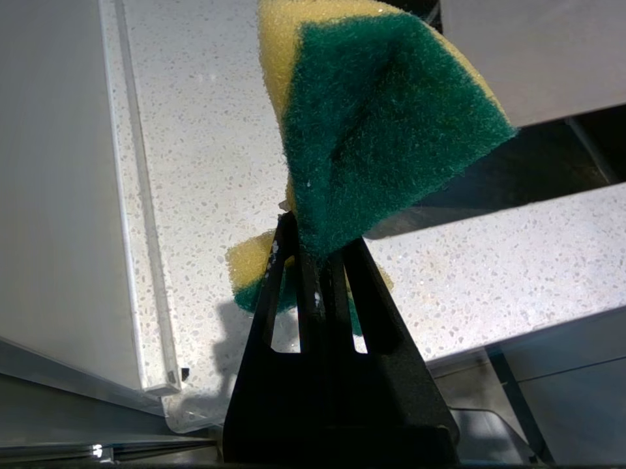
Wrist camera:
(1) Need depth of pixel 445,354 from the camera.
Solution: 30.6 cm
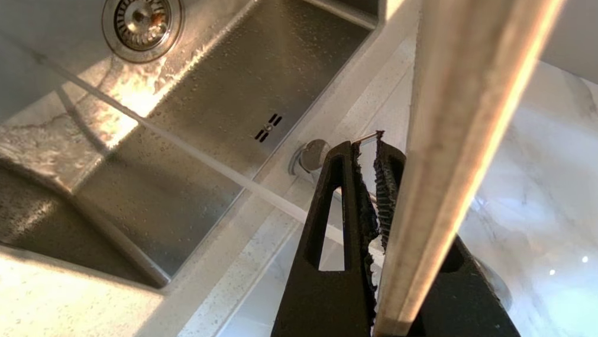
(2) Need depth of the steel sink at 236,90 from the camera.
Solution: 58.3 cm
